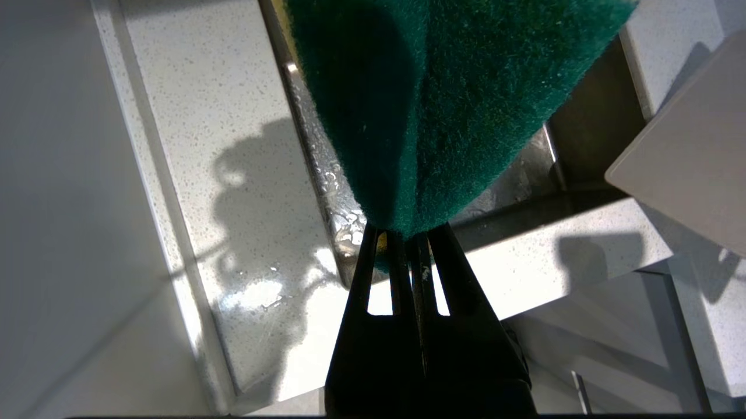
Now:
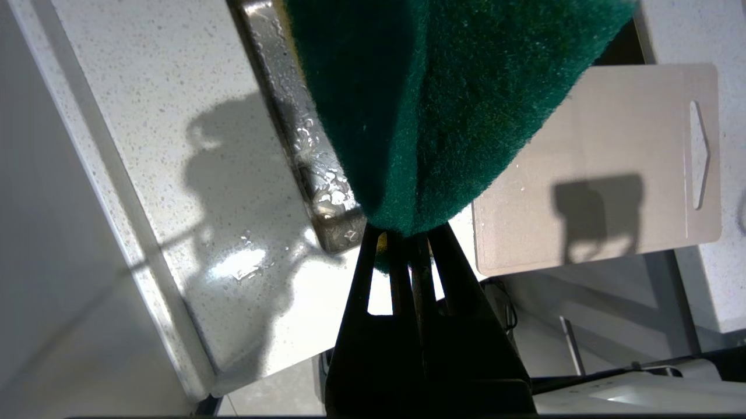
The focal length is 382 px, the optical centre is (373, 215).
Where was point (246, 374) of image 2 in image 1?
[264, 397]
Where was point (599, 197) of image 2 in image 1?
[601, 249]
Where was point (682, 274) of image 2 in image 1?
[690, 332]
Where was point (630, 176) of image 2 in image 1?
[632, 234]
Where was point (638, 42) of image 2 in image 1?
[639, 113]
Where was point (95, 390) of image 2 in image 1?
[141, 392]
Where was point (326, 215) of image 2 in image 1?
[346, 253]
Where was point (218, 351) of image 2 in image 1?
[240, 373]
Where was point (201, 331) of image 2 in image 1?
[227, 353]
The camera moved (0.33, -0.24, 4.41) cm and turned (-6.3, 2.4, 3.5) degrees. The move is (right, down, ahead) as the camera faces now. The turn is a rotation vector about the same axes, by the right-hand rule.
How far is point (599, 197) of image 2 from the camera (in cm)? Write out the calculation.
Same point in image 1: (601, 249)
Lens distortion: small
With the camera's turn undone = (601, 249) rotated by (6.3, -2.4, -3.5) degrees = (580, 193)
Disparity in x = 580 − 599 = -19 px
Pixels from centre = 580 − 373 = 207 px
Depth = (focal length × move right − pixels from centre × move ahead) ÷ disparity = (382 × 0.33 − 207 × 4.41) ÷ (-19) = (126.06 − 912.87) ÷ (-19) = -786.81 ÷ (-19) = 41.4 cm
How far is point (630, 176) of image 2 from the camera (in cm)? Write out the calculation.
Same point in image 1: (632, 234)
Lens distortion: small
With the camera's turn undone = (632, 234) rotated by (6.3, -2.4, -3.5) degrees = (609, 177)
Disparity in x = 609 − 630 = -21 px
Pixels from centre = 609 − 373 = 236 px
Depth = (focal length × move right − pixels from centre × move ahead) ÷ disparity = (382 × 0.33 − 236 × 4.41) ÷ (-21) = (126.06 − 1040.76) ÷ (-21) = -914.7 ÷ (-21) = 43.6 cm
